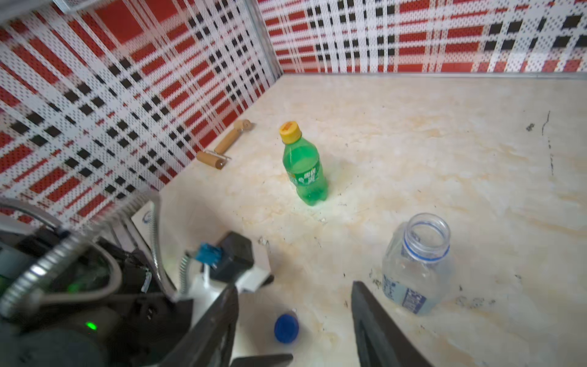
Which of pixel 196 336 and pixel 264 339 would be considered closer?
pixel 196 336

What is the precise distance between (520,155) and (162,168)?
86.8 centimetres

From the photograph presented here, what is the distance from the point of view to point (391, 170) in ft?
1.300

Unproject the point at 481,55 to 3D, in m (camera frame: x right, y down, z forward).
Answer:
(0.447, -0.280, 0.492)

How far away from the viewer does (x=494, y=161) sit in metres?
0.343

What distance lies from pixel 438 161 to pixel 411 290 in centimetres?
27.7

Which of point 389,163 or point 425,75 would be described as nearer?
point 389,163

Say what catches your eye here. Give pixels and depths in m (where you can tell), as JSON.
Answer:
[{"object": "blue cap", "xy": [286, 328], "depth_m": 0.285}, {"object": "green bottle", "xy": [305, 171], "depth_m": 0.329}, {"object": "yellow cap", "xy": [290, 131], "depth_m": 0.299}, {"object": "clear bottle", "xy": [415, 270]}]

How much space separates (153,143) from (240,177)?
32.9cm

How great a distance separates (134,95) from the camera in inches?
22.24

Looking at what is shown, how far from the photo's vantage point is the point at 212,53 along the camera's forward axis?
27.07 inches

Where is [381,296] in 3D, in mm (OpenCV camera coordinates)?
(115, 145, 276)

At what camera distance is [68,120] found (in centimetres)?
48.6

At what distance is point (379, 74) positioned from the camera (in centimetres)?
61.4

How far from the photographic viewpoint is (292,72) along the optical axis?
866 millimetres

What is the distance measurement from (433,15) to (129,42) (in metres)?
0.760

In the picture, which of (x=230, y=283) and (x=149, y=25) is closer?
(x=230, y=283)

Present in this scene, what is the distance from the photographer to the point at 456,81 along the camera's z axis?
490 millimetres
